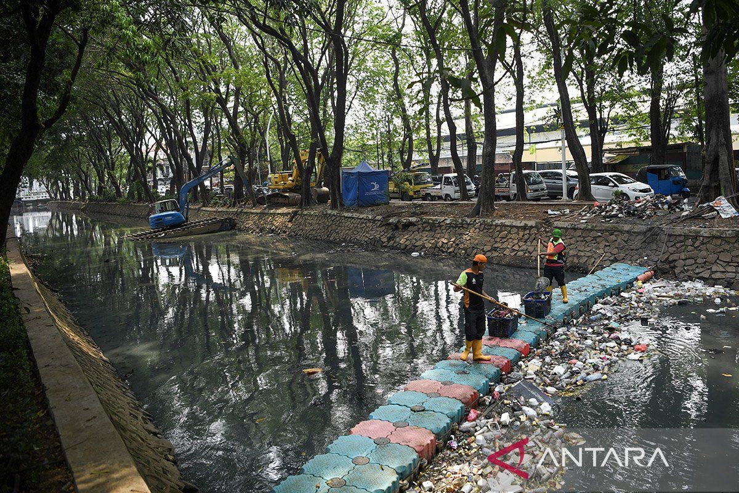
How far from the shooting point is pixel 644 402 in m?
5.99

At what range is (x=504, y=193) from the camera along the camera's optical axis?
2570 cm

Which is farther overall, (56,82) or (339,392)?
(56,82)

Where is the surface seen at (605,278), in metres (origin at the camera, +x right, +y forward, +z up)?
(4.92, 11.00, -0.67)

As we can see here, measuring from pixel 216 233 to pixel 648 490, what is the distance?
26.3 m

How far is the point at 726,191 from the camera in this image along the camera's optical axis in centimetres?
1273

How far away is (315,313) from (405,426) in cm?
609

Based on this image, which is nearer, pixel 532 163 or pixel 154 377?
pixel 154 377

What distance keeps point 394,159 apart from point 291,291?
100 ft

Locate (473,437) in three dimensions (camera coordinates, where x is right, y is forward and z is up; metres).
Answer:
(1.07, 5.43, -1.96)

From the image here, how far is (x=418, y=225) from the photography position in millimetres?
18781

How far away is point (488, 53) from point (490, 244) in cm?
1330

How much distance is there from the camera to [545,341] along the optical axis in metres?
8.05

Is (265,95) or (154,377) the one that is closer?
(154,377)

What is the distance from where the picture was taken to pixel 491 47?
9.80ft

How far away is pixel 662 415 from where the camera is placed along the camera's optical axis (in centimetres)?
569

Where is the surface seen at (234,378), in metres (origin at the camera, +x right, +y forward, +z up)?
(-2.02, 7.91, -1.98)

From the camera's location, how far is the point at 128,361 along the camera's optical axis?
8.93m

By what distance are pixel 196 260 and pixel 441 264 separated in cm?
945

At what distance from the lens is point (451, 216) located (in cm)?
1836

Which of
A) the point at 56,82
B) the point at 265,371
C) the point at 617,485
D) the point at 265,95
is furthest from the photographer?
the point at 265,95

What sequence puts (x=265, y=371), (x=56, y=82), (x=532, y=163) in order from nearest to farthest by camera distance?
(x=265, y=371)
(x=56, y=82)
(x=532, y=163)

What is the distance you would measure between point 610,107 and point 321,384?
909 inches
